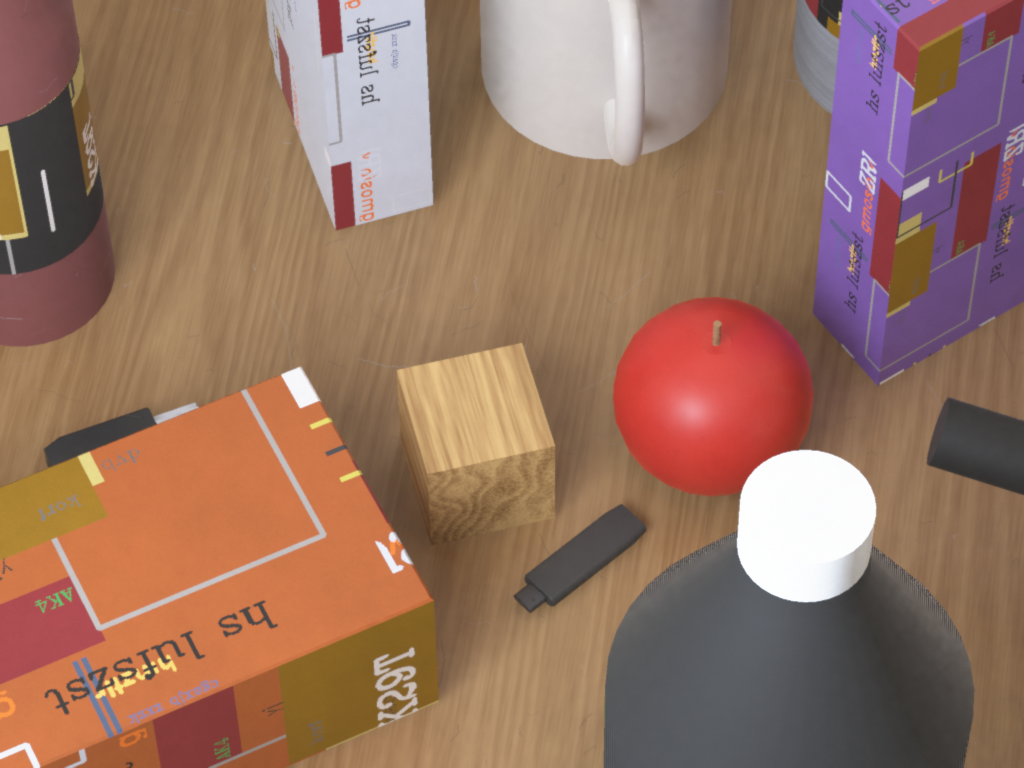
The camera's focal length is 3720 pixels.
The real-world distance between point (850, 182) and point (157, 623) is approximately 26 cm.
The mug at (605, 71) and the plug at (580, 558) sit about 17 cm from each other.
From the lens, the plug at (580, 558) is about 118 cm away.
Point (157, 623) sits 110 cm from the camera.
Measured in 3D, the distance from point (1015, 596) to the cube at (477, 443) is 18 cm.
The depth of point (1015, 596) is 118 cm.
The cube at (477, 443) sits 116 cm from the camera.
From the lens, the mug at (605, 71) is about 124 cm away.
